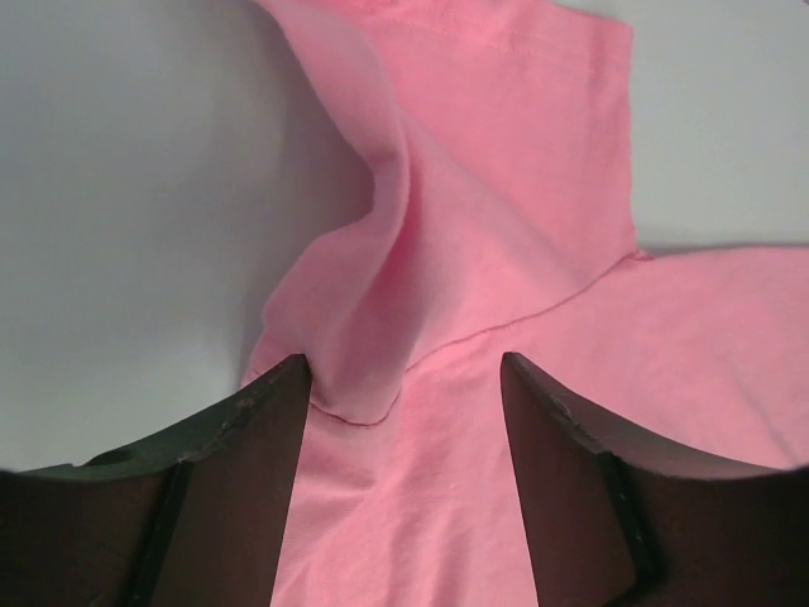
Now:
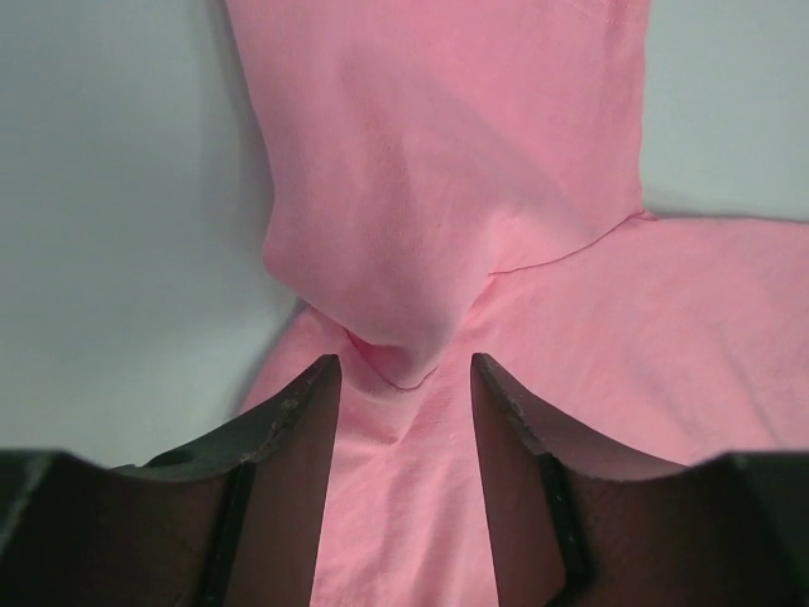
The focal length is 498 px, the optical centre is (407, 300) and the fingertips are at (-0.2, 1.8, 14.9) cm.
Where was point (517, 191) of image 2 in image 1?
[507, 241]
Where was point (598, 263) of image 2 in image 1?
[594, 307]
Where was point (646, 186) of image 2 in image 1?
[639, 225]
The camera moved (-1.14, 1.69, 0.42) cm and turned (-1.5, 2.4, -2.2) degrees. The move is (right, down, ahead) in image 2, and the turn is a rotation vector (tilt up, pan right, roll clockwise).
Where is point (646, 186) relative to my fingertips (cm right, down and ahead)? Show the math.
Match in image 1: (639, 225)
Lens distortion: small
Corrected for the turn = (639, 225) rotated by (1.5, -2.4, 2.2) degrees = (618, 222)
Parallax in y = 222 - 186 = 36 px
Pixels from centre = 222 - 300 = -78 px
Depth = (focal length × move down - pixels from centre × move ahead) / parallax = (498 × 1.69 - (-78) × 0.42) / 36 = (841.62 - (-32.76)) / 36 = 874.38 / 36 = 24.3 cm
Right of the camera = (x - centre x) × depth / focal length = (646 - 407) × 24.3 / 498 = 11.7 cm
Down from the camera = (y - centre y) × depth / focal length = (186 - 300) × 24.3 / 498 = -5.6 cm
Offset = (right, down, depth) - fingertips = (11.7, -5.6, 24.3) - (-0.2, 1.8, 14.9) = (11.9, -7.4, 9.4) cm
Between the fingers? no
